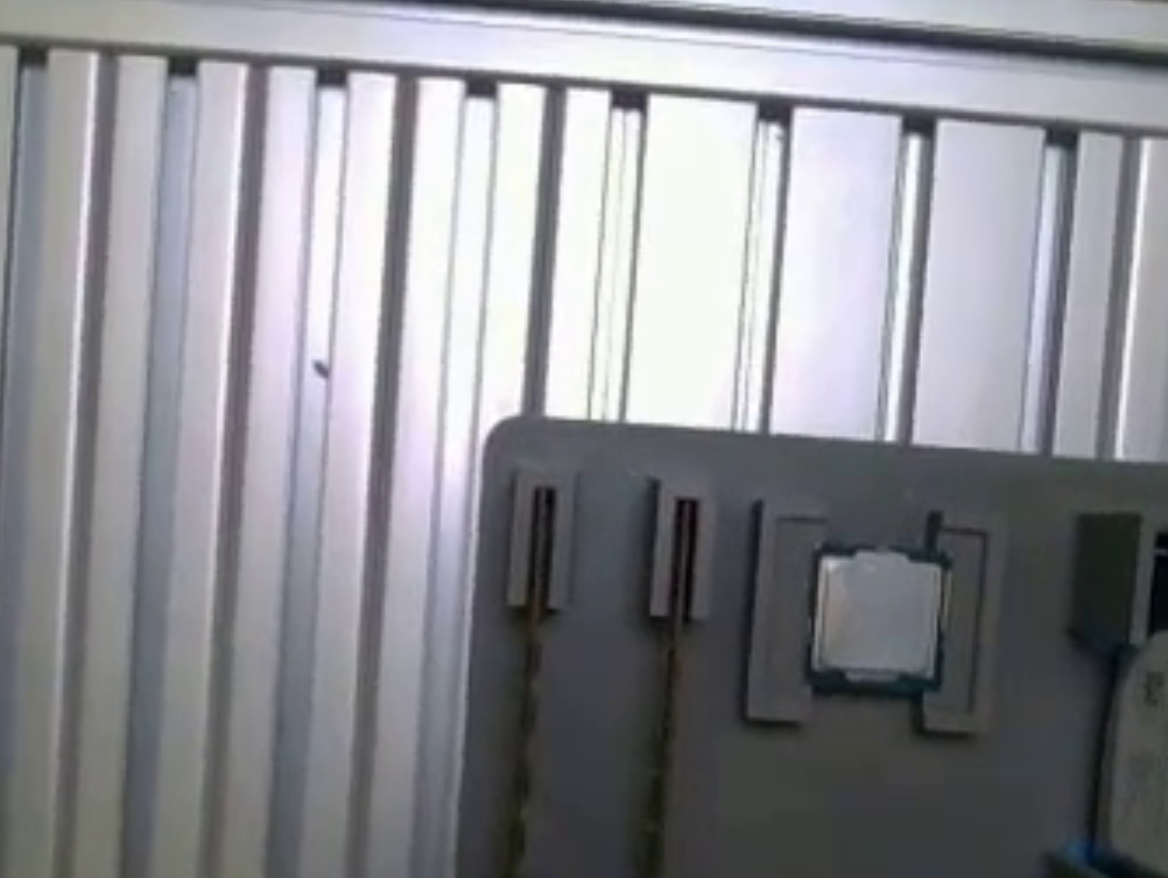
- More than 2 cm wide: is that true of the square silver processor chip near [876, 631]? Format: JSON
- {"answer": true}
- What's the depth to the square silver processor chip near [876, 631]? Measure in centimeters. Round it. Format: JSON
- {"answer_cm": 36}
